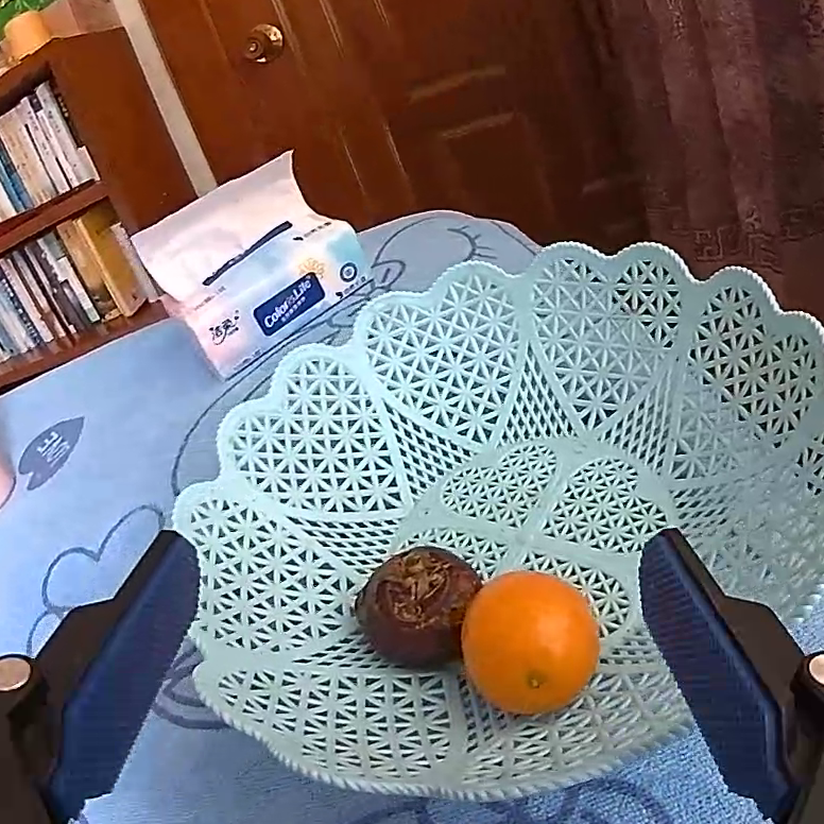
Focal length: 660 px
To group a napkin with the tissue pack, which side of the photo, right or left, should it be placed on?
Left.
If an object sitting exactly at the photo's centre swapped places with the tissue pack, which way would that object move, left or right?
Left.
